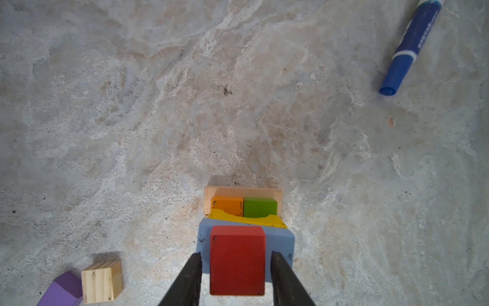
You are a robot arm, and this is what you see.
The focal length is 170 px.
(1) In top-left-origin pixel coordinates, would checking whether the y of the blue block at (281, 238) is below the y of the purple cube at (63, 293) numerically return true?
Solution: Yes.
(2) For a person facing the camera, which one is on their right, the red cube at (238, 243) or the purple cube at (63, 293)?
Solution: The purple cube.
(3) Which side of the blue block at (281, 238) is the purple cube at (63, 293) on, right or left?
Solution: Left.
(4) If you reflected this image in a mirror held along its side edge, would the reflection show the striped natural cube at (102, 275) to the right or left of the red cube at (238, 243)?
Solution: Right.
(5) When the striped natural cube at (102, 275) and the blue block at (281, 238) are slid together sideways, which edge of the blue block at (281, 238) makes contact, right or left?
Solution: Left.
